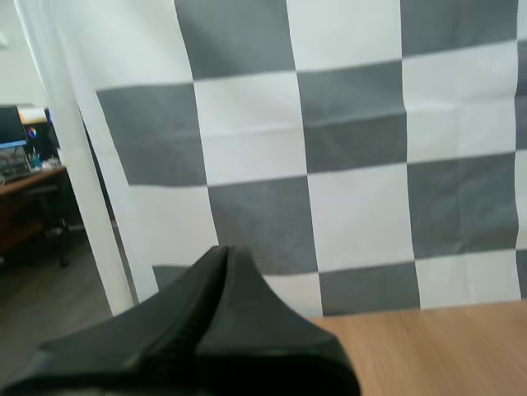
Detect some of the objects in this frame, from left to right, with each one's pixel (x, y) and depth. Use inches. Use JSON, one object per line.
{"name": "computer monitor", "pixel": [12, 133], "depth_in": 131.0}
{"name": "brown wooden desk", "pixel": [17, 186], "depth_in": 110.7}
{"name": "white pole", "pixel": [36, 16], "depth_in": 17.1}
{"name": "checkered cloth", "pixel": [366, 155], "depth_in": 19.1}
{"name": "brown wooden desk", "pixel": [478, 350], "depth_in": 16.3}

